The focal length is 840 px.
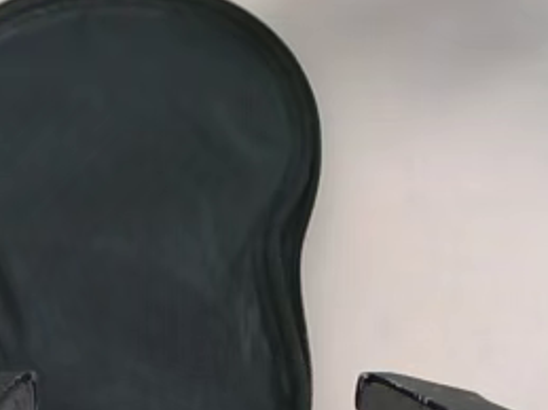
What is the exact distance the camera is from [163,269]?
11.44 inches

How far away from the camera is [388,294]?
303 mm

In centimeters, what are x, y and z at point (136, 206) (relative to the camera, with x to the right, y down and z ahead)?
(-5.1, 0.0, 30.7)

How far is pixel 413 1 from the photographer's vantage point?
1.361ft

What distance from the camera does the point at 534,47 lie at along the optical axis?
40.1 centimetres

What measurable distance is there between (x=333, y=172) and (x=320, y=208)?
0.065 feet

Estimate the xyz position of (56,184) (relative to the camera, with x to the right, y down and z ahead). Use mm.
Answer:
(-81, -8, 308)

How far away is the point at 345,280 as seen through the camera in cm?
30.5

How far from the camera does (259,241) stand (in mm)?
305

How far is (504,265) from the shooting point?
1.040 feet

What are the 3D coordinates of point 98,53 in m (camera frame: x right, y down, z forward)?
(-0.075, -0.064, 0.357)

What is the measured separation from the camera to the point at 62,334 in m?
0.27

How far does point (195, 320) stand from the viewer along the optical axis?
280 mm
